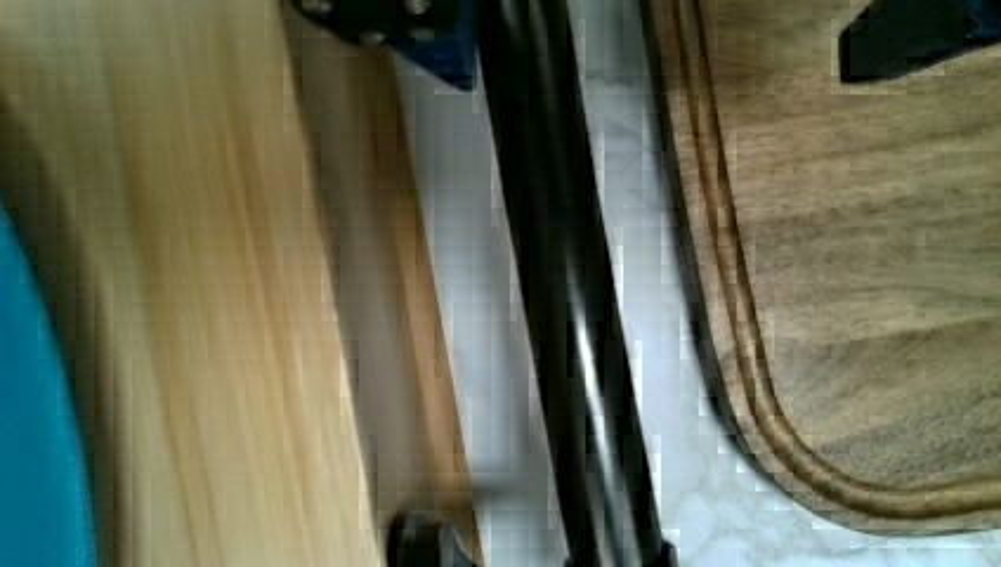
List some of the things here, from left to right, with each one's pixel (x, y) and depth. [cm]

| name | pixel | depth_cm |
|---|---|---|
| blue plastic object | [46, 509] | 9.9 |
| light wooden board | [161, 185] | 12.0 |
| black glossy tube | [548, 180] | 15.8 |
| brown wooden cutting board | [848, 239] | 22.8 |

